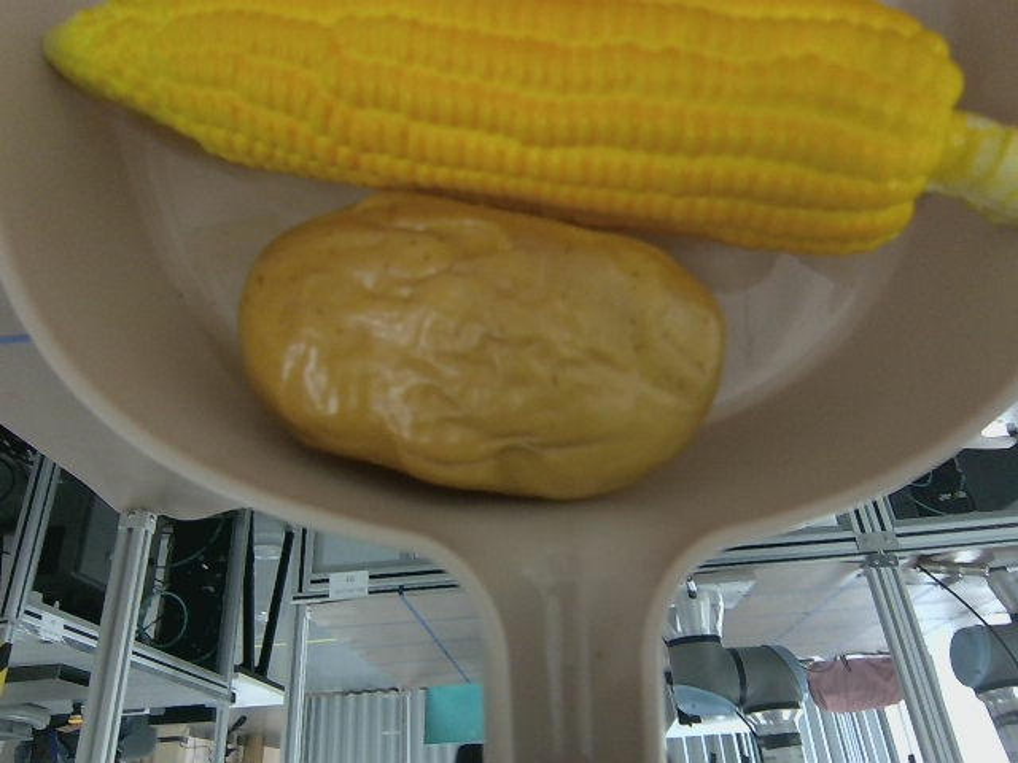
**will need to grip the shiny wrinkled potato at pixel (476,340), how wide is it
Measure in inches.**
1.8 inches

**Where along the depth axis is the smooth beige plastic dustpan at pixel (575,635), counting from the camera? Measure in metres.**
0.099 metres

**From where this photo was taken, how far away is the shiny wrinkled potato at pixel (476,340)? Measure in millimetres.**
111 millimetres

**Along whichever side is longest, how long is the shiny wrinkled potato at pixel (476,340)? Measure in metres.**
0.080 metres

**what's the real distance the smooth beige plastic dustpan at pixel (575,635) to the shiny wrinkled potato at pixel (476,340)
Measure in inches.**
1.7 inches

